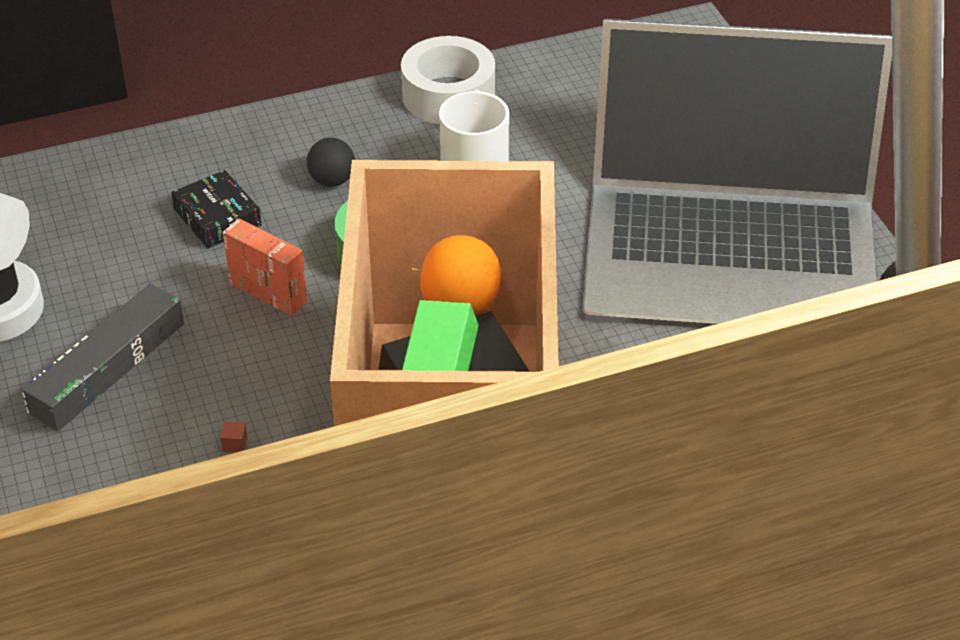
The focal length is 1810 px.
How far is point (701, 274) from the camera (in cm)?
197.7
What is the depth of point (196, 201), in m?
2.04
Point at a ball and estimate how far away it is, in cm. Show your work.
Location: (330, 162)
Endpoints: (324, 185), (335, 138)
Size in pixels = sqrt((335 - 324)^2 + (185 - 138)^2) = 48 px
True size: about 5.6 cm
Distance from the camera = focal length * true size / size in pixels = 1810 * 5.6 / 48 = 211.2 cm
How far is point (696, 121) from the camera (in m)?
2.04
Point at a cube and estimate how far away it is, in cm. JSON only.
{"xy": [233, 437], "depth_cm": 179.7}
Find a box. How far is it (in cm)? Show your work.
Location: (265, 266)
Endpoints: (225, 247), (305, 287)
Size in pixels = sqrt((305 - 225)^2 + (287 - 247)^2) = 89 px
True size: about 9.8 cm
Distance from the camera = focal length * true size / size in pixels = 1810 * 9.8 / 89 = 199.3 cm
